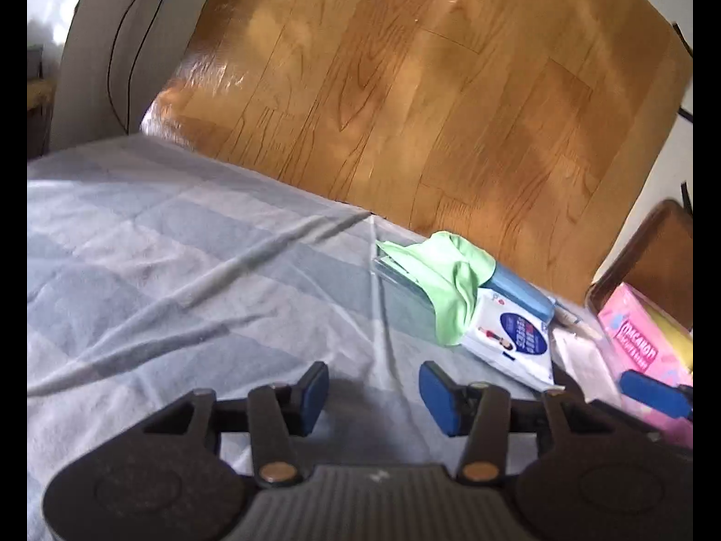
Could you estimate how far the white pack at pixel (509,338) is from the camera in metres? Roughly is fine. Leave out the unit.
0.22
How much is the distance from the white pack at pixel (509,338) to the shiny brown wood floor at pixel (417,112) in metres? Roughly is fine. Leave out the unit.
0.34
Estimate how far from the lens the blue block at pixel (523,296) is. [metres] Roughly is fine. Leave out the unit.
0.30
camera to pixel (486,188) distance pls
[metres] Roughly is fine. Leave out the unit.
0.48
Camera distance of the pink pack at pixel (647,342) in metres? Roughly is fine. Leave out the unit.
0.31
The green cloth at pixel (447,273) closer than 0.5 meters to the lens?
Yes
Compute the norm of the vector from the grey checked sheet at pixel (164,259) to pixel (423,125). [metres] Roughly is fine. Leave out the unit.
0.38
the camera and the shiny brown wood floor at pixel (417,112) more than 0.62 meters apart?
No
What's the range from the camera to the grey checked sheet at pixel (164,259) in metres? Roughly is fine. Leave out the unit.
0.20
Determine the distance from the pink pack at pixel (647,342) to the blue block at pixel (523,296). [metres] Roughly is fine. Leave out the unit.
0.21
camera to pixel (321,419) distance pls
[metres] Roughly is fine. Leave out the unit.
0.15
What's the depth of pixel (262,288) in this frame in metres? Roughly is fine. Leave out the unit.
0.22
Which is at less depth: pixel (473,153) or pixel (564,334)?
pixel (564,334)
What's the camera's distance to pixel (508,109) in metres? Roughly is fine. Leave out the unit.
0.42
